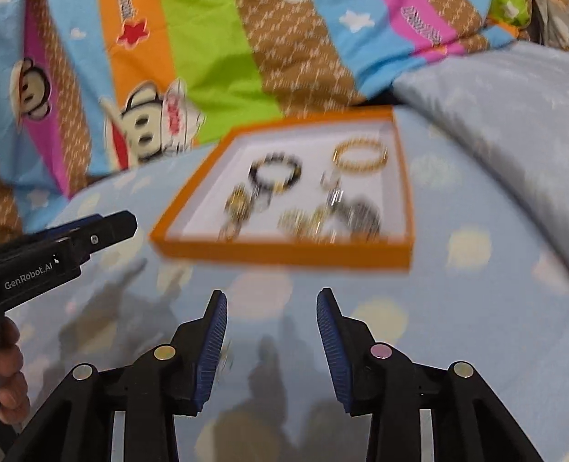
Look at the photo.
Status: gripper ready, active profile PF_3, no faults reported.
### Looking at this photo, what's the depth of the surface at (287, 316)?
around 6.9 inches

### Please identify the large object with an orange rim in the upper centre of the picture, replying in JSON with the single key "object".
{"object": "tray"}

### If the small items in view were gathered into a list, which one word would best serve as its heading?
Jewellery

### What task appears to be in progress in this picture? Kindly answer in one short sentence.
The gripper appears to be collecting small pieces of jewellery into a tray.

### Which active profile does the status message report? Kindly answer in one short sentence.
The active profile is PF_3.

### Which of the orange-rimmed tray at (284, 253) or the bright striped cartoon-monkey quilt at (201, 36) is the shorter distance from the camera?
the orange-rimmed tray

